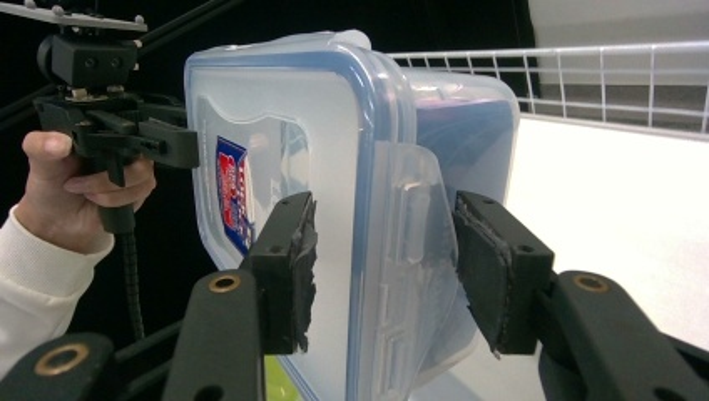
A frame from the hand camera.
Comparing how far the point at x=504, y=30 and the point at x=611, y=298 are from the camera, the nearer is the point at x=611, y=298.
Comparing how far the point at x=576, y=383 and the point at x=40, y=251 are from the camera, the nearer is the point at x=576, y=383.
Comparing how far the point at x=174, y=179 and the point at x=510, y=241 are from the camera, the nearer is the point at x=510, y=241.
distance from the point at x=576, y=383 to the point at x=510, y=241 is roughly 26 millimeters
